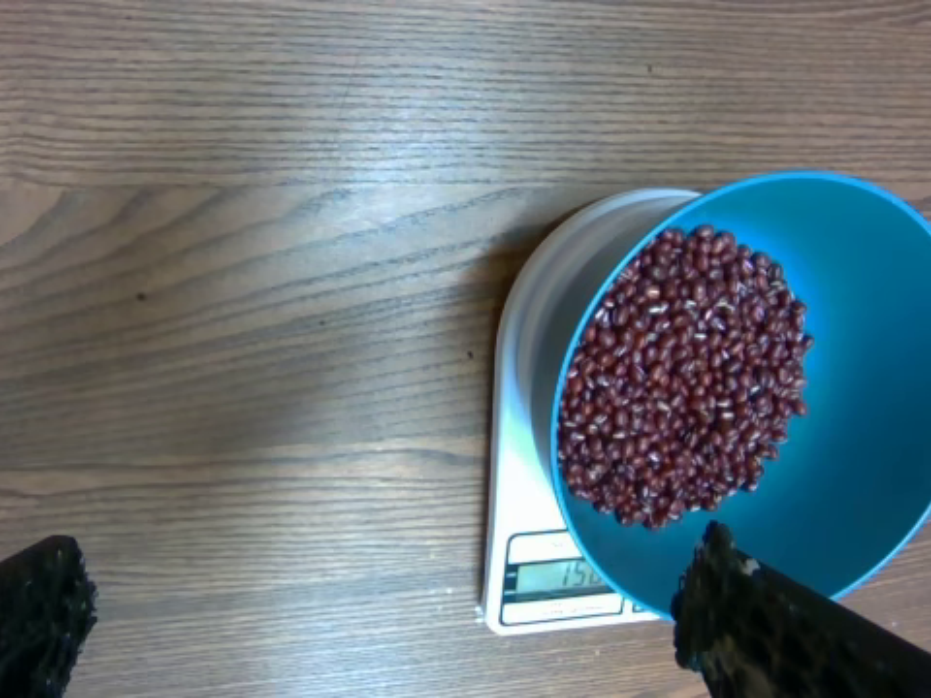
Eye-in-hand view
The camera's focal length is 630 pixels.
Does the bowl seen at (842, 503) lie on the left-hand or right-hand side of the gripper? Use a full sentence. Answer: Measured against the claw, the bowl lies right.
The scale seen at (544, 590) on the left side of the tool? (yes/no) Answer: no
